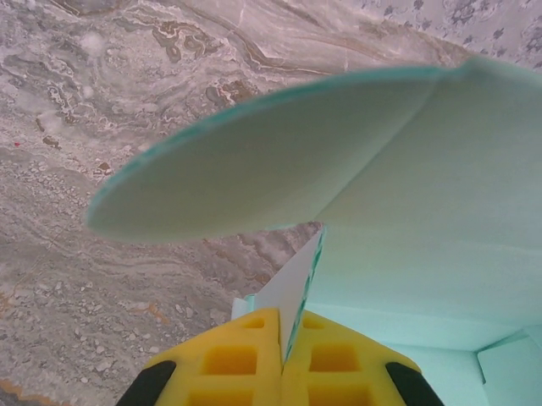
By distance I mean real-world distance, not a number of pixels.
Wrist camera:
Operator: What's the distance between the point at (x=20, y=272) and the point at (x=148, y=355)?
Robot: 3.0 in
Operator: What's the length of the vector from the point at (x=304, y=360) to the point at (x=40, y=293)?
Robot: 6.1 in
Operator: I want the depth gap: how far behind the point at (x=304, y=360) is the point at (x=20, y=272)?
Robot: 3.9 in
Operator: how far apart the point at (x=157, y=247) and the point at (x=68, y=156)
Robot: 3.1 in
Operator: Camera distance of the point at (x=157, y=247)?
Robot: 7.4 in
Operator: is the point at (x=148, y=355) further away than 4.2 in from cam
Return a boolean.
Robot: True
